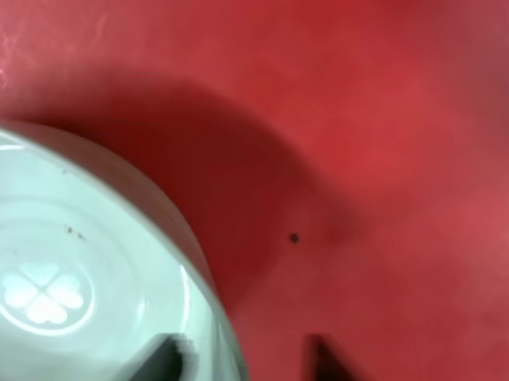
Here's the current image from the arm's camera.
The vertical component of the red tray at (456, 166)'s offset from the gripper axis, in the wrist image, is 3.1 centimetres up.
The vertical component of the pale green bowl at (25, 270)'s offset from the gripper axis, in the wrist image, is 0.2 centimetres up.
The TCP must translate sideways to align with the pale green bowl at (25, 270), by 6.3 centimetres to the left.
Counting only the direction the gripper points, the pale green bowl at (25, 270) is ahead of the jaw tips by 3.0 centimetres.
The left/right gap between the gripper fingers and the red tray at (456, 166) measures 5.7 centimetres to the right.
For the fingertips to be even with the red tray at (456, 166), the arm must advance 3.7 centimetres.
